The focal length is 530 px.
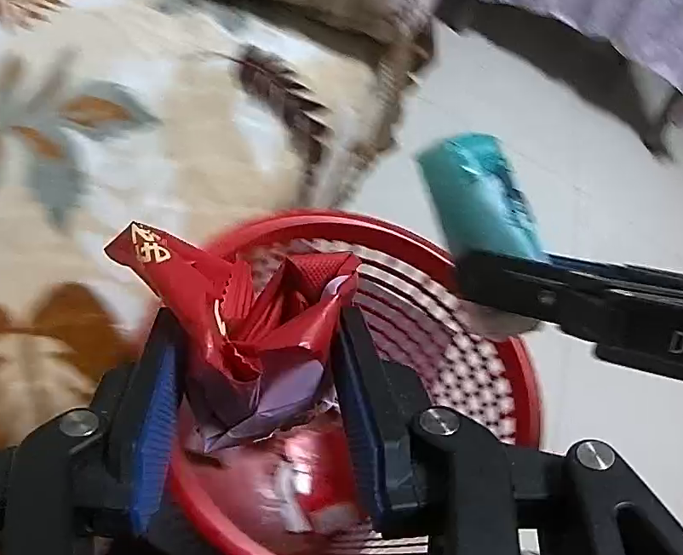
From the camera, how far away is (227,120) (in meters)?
0.335

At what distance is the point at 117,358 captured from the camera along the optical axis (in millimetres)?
230

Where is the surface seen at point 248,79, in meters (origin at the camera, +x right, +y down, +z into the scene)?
(-0.068, -0.147, 0.365)

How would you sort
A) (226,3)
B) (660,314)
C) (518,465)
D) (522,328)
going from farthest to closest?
1. (226,3)
2. (522,328)
3. (660,314)
4. (518,465)

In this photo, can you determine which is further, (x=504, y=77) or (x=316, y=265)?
(x=504, y=77)

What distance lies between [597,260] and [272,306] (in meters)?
1.180

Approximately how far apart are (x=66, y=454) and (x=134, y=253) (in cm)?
5.7

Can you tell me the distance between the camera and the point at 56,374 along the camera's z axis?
20.9cm

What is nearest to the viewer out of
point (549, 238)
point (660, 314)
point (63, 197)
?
point (660, 314)

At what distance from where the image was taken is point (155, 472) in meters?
0.079

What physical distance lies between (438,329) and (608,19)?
1643mm

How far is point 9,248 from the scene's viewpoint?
8.75 inches

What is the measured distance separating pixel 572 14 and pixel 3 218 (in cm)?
178.8

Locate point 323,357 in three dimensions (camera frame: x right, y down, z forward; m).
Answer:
(-0.004, 0.017, 0.112)

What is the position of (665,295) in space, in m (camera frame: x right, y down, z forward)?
(0.085, 0.008, 0.118)

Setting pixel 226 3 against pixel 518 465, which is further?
pixel 226 3

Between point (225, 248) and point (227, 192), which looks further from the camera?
point (227, 192)

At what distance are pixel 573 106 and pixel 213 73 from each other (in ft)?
5.200

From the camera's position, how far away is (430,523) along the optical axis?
75mm

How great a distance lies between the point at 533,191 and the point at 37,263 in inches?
45.87

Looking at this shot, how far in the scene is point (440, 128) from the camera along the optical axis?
122.0 centimetres

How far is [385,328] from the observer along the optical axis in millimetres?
357

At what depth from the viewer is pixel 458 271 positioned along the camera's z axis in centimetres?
18.4
